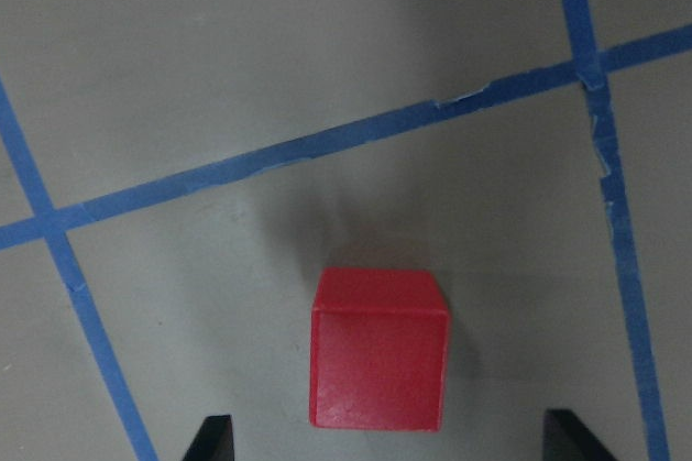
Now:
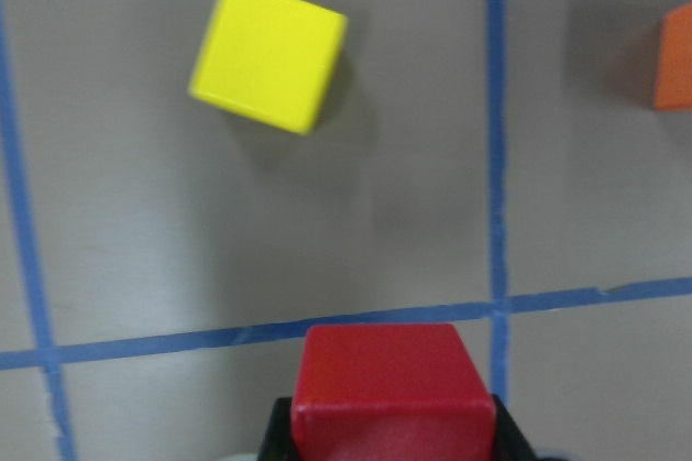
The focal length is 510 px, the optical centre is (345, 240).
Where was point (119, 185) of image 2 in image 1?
out of view
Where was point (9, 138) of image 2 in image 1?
out of view
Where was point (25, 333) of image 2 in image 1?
[556, 37]
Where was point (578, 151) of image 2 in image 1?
out of view
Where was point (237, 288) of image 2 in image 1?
out of view
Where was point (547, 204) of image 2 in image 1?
out of view
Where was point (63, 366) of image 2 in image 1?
[606, 78]
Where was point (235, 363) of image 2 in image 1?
out of view
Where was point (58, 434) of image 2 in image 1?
[598, 177]
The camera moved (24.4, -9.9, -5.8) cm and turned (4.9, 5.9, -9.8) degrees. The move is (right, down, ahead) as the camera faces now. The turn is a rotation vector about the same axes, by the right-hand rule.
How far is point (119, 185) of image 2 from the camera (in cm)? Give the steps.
Same point in image 1: out of view, so can't triangulate
Depth by eye ~ 26.2 cm
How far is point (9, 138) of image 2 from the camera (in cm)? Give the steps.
Same point in image 1: out of view, so can't triangulate
Depth by eye ~ 25.6 cm
